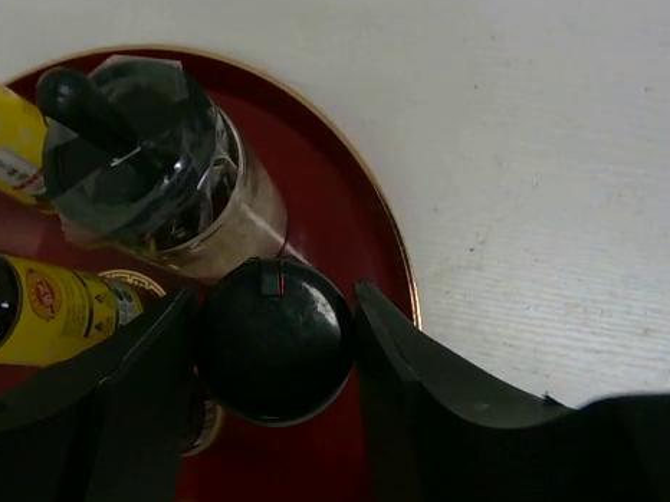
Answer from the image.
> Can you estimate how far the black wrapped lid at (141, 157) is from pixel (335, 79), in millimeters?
151 millimeters
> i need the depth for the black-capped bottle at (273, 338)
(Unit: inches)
5.5 inches
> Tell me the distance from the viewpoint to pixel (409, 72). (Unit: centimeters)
29.2 centimeters
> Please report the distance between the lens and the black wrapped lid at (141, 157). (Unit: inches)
6.8 inches
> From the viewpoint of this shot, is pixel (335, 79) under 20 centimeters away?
no
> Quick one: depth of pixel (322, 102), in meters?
0.294 meters
